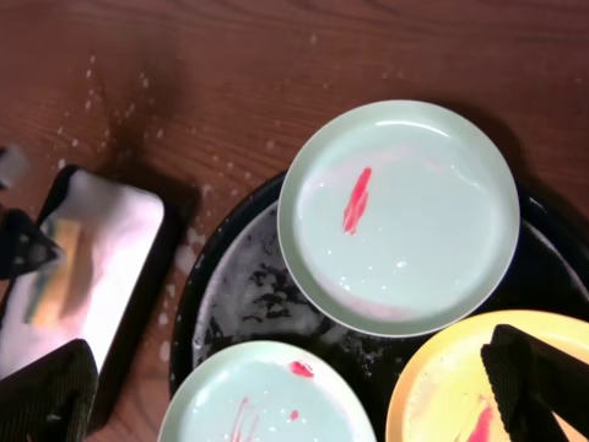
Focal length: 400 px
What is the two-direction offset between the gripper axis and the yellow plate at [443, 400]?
The gripper should go 116 millimetres right and 164 millimetres down.
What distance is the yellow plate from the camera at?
Around 282 millimetres.
